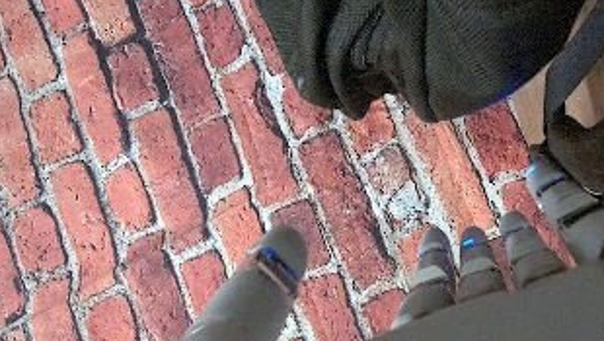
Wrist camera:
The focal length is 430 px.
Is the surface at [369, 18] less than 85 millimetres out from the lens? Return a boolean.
False
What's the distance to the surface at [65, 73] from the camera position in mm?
Seen from the camera, the surface at [65, 73] lies at a depth of 728 millimetres.
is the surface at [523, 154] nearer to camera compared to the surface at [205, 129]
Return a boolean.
True
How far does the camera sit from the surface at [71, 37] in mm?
The range from the camera to the surface at [71, 37] is 730 millimetres.
